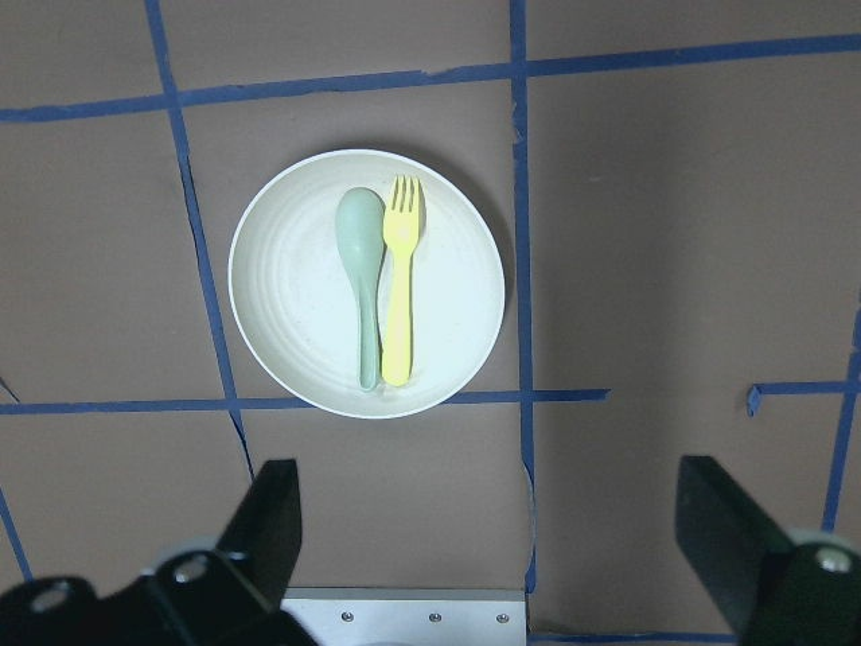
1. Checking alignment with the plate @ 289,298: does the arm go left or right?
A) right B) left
B)
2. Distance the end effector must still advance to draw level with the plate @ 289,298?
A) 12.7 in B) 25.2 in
A)
